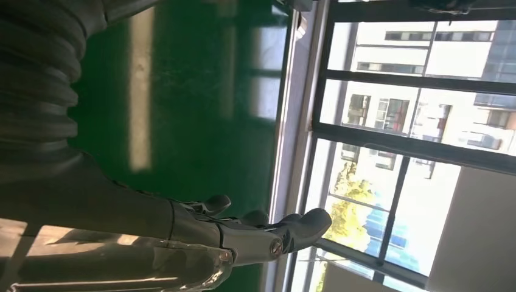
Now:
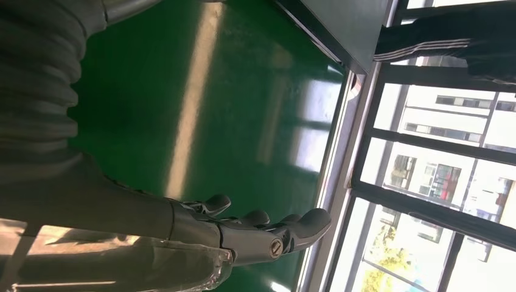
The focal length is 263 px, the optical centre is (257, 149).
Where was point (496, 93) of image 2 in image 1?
[434, 24]
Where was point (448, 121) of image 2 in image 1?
[395, 56]
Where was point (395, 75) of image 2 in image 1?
[344, 14]
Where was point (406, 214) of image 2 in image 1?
[363, 147]
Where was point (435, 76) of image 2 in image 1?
[381, 11]
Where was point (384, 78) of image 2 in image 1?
[333, 18]
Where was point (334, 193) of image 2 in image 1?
[297, 138]
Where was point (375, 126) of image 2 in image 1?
[328, 67]
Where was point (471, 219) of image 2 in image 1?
[418, 143]
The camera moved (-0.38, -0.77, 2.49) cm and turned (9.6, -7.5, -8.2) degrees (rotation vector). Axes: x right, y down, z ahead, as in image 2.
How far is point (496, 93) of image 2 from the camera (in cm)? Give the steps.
Same point in image 1: (434, 24)
Lens distortion: small
With the camera's turn undone = (434, 24) rotated by (-9.6, 7.5, 8.2) degrees = (491, 94)
Disparity in x = 491 - 496 = -5 px, too small to triangulate
Depth by eye ≈ 191.2 cm
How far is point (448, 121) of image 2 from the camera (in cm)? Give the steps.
Same point in image 1: (395, 56)
Lens distortion: small
With the camera's turn undone = (395, 56) rotated by (-9.6, 7.5, 8.2) degrees = (445, 121)
Disparity in x = 445 - 448 = -3 px, too small to triangulate
Depth by eye ≈ 206.0 cm
